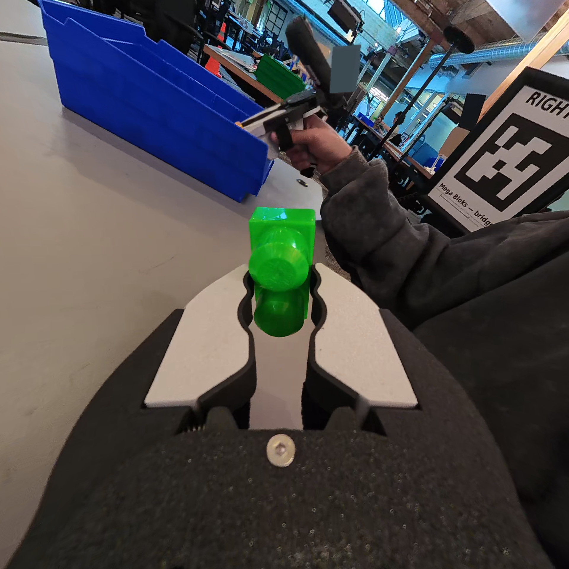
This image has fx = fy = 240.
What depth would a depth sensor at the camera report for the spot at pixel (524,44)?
Approximately 343.0 centimetres
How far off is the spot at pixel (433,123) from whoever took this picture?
Approximately 269.6 centimetres
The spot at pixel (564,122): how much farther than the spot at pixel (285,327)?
Approximately 33.9 centimetres
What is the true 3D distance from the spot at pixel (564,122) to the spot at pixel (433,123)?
Approximately 293.2 centimetres
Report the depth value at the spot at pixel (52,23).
Approximately 26.3 centimetres
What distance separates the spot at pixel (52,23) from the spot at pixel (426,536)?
Approximately 48.5 centimetres
